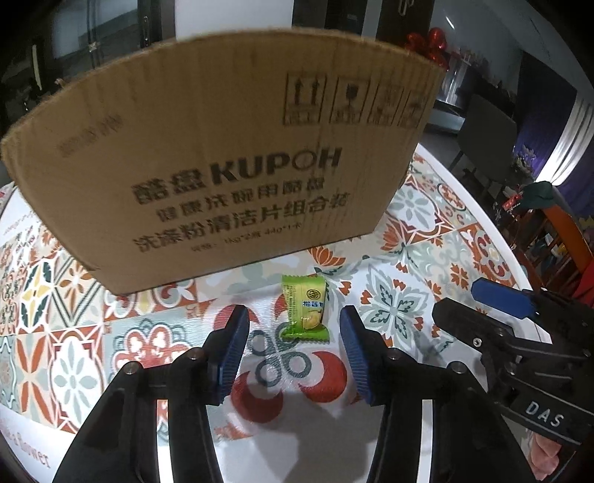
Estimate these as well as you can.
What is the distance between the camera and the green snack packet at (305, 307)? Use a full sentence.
The green snack packet at (305, 307) lies at roughly 14.5 centimetres from the camera.
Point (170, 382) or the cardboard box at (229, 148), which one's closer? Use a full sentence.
Between point (170, 382) and the cardboard box at (229, 148), the nearer to the camera turns out to be point (170, 382).
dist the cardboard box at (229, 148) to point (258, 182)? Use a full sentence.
The estimated distance from point (258, 182) to the cardboard box at (229, 148) is 2.5 centimetres.
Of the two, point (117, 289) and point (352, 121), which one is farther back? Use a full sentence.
Out of point (117, 289) and point (352, 121), the one further from the camera is point (117, 289).
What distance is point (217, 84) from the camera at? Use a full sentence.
Point (217, 84) sits 6.1 centimetres from the camera.
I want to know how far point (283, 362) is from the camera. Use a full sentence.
Looking through the camera, point (283, 362) is about 13.6 centimetres away.
